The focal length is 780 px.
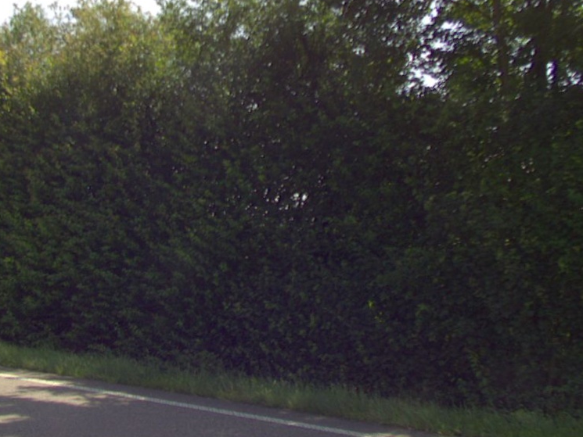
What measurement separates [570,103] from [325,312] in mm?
3366

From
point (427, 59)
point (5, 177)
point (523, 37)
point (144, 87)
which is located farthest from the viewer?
point (5, 177)

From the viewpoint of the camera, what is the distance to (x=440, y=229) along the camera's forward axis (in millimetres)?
9184

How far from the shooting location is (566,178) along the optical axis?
8315mm

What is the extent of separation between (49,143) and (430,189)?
6267mm

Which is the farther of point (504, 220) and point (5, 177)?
point (5, 177)

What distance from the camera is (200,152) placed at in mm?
11051

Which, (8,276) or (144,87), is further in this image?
(8,276)

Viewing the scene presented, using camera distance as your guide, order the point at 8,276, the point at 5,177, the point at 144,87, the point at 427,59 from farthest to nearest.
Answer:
the point at 5,177 > the point at 8,276 > the point at 144,87 > the point at 427,59

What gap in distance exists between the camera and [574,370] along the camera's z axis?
826 centimetres

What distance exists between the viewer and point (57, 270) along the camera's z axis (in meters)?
11.3

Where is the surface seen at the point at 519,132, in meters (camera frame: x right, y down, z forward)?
(2.27, -0.85, 8.62)

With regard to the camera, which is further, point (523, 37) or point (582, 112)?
point (523, 37)

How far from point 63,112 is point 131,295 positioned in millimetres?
3623

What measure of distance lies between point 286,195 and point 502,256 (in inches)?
127

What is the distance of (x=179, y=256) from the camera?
9.87 m

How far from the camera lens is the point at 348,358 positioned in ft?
30.8

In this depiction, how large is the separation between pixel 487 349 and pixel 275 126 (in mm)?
3797

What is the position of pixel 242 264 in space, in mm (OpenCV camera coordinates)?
(-636, 580, 10074)

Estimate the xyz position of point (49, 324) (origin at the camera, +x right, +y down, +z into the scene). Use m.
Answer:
(-3.62, 1.57, 11.30)

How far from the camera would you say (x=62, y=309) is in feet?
36.9

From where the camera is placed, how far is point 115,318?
1109 cm

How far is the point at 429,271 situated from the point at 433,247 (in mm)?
297
